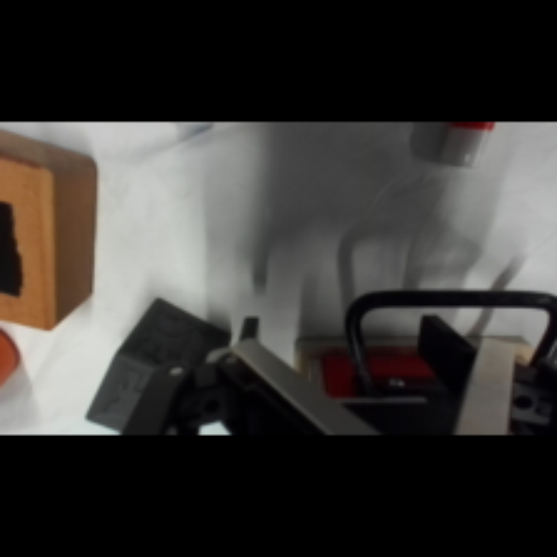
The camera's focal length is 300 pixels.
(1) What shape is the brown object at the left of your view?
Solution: Box-shaped
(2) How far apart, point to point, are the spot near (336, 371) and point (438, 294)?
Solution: 7.9 centimeters.
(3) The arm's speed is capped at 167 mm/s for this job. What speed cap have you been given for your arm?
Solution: 167 mm/s
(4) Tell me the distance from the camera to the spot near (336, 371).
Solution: 18.9 centimeters.
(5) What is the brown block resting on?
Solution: The white surface
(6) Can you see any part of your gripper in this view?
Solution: Yes, its fingers
